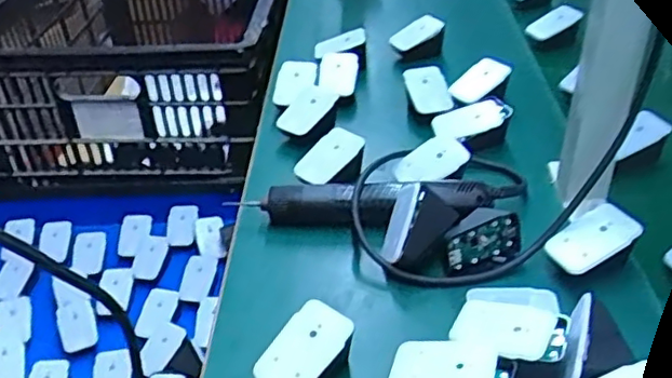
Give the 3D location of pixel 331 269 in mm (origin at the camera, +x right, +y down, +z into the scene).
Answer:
(-4, 69, 563)

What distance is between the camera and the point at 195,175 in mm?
1014

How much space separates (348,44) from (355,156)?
0.810 ft

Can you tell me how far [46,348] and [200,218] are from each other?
280mm

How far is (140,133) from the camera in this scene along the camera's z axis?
0.98 metres

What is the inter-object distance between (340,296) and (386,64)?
1.425 ft

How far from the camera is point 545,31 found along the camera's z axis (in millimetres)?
872

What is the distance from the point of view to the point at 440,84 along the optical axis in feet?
2.40

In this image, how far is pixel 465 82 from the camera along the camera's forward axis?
0.74 metres

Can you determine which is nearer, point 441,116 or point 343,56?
point 441,116

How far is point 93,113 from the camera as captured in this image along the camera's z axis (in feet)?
3.17

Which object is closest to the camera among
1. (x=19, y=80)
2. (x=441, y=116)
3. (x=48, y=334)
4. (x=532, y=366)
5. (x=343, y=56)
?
(x=532, y=366)

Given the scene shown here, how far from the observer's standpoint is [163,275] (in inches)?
36.87

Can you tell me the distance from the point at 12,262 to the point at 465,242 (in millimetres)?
716

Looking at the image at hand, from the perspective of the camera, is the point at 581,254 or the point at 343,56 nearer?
the point at 581,254

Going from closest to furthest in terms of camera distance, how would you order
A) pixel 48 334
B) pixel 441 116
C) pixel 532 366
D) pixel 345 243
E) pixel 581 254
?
pixel 532 366
pixel 581 254
pixel 345 243
pixel 441 116
pixel 48 334

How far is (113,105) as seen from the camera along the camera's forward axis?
0.95m

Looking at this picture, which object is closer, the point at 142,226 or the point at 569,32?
the point at 569,32

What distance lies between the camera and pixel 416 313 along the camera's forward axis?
0.52 metres

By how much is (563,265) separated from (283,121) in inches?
13.33

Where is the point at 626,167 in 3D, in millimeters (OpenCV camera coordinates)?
(286, -21, 650)

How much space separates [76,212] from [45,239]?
73mm

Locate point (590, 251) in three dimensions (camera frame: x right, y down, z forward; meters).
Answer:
(0.198, 0.048, 0.513)
